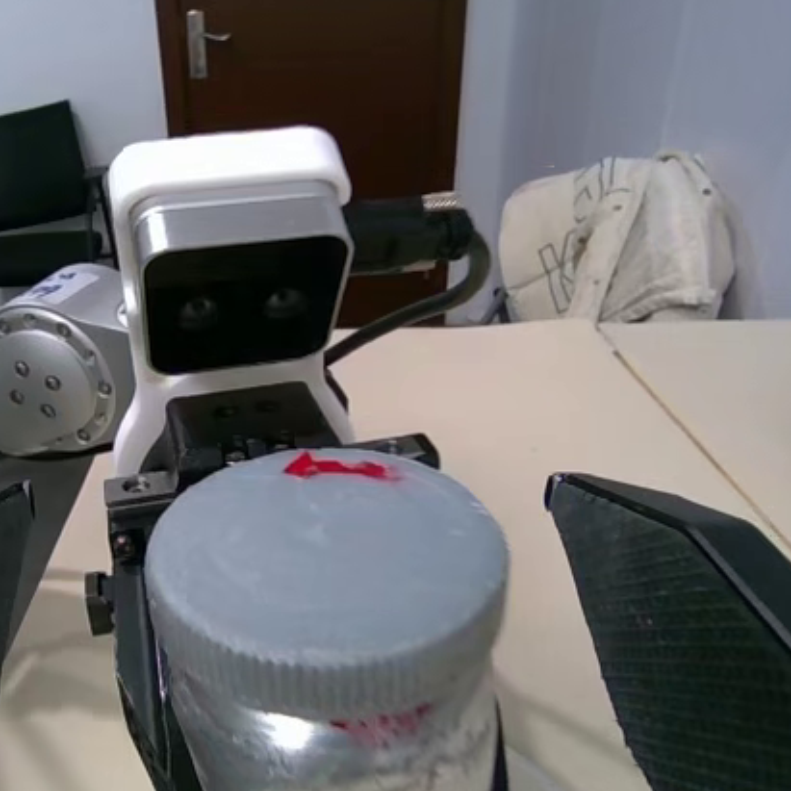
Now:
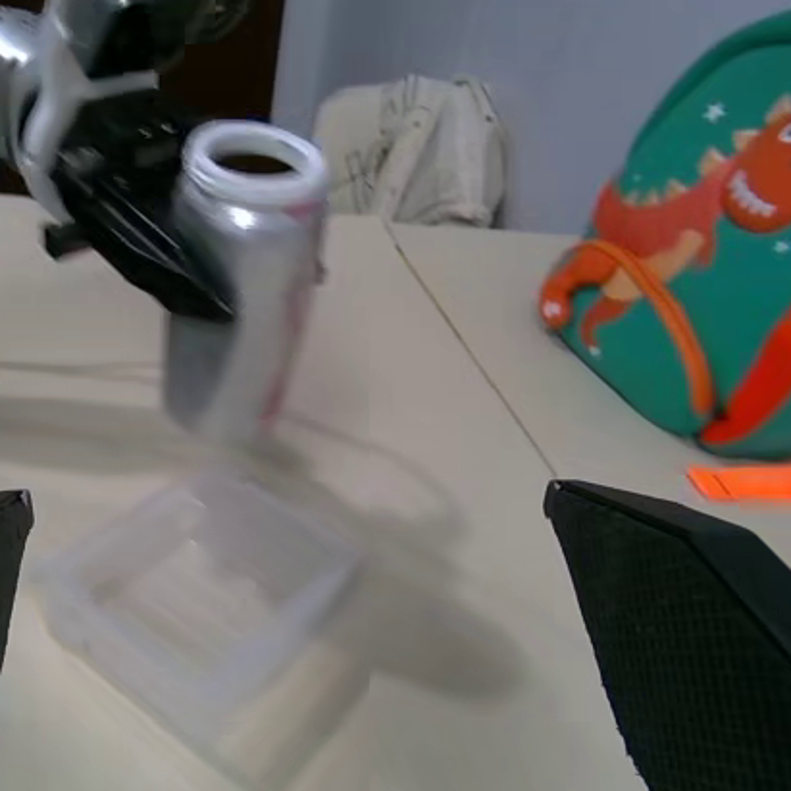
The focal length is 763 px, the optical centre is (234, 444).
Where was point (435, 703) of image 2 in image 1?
out of view
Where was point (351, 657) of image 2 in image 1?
out of view
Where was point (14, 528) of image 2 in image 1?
on the gripper
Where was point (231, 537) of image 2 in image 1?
hidden
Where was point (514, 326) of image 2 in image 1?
[789, 442]
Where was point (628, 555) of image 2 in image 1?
on the gripper
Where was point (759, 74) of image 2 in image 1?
out of view
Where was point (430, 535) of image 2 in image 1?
hidden
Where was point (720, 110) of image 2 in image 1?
out of view
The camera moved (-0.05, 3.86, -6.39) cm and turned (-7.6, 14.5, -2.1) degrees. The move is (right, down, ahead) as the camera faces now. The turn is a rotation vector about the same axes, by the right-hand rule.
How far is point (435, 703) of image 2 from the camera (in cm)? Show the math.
In image 1: out of view, so can't triangulate
Depth by eye ≈ 33.7 cm
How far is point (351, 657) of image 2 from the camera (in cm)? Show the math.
In image 1: out of view, so can't triangulate
Depth by eye ≈ 35.0 cm
